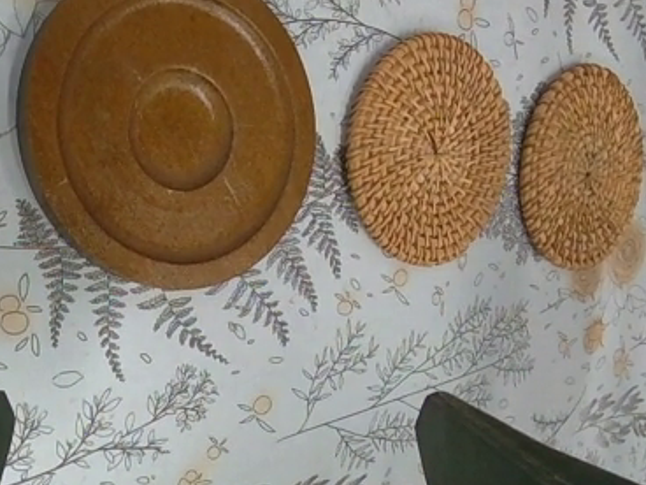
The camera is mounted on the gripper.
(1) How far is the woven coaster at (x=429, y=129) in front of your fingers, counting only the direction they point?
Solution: About 17 centimetres
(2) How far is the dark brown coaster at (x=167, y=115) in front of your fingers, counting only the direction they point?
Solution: About 12 centimetres
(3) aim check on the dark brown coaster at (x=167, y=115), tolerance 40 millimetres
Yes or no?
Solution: Yes
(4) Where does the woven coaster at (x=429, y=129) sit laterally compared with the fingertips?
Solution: 9 centimetres right
